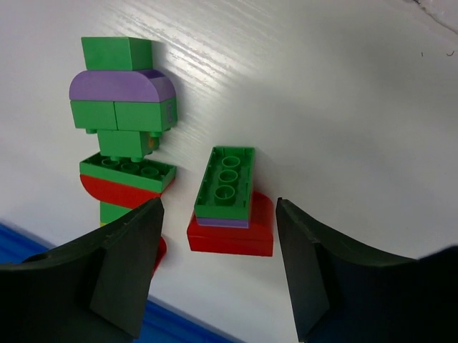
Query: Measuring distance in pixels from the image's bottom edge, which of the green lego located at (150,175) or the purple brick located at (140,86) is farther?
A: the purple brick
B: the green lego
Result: A
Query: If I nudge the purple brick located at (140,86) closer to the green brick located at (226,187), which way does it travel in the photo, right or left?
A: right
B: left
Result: A
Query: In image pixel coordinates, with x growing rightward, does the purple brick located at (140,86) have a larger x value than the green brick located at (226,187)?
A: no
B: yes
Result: A
